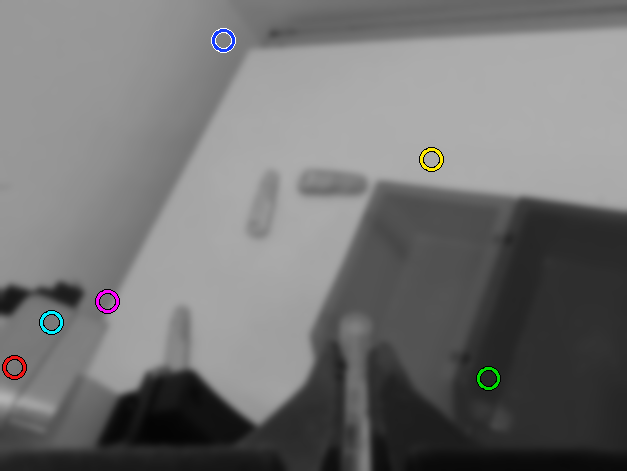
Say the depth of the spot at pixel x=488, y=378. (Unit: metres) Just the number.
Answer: 0.357
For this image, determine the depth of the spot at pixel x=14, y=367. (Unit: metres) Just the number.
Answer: 0.139
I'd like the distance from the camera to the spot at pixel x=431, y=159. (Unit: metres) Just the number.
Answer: 0.533
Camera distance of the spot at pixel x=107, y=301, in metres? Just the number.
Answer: 0.797
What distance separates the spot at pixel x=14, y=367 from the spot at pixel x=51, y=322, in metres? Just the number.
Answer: 0.019
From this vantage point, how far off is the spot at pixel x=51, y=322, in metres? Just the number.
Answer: 0.155
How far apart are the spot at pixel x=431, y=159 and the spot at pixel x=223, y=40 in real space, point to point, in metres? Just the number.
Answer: 0.490
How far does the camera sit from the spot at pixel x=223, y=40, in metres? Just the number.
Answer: 0.881
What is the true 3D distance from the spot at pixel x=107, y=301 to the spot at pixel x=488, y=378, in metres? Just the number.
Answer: 0.605
